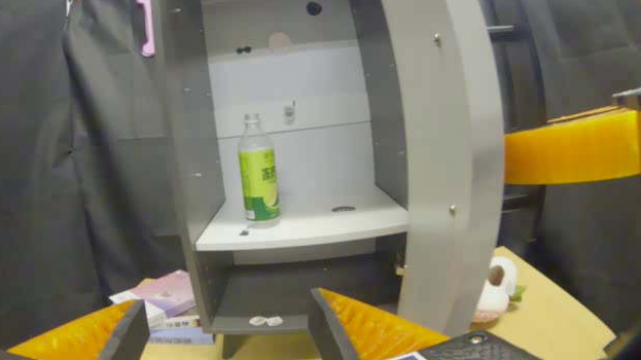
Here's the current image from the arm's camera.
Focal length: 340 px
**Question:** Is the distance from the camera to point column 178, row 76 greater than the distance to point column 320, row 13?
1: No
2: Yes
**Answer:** 1

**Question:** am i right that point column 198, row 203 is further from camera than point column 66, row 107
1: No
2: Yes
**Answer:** 1

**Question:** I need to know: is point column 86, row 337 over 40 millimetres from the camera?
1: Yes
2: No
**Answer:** 1

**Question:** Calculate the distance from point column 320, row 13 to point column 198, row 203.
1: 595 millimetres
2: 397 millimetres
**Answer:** 1

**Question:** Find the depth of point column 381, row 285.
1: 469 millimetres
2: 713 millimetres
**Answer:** 2

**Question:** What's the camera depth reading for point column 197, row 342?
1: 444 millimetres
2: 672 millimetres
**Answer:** 2

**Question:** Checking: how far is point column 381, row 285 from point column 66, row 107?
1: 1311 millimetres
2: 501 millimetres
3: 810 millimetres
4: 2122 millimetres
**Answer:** 1

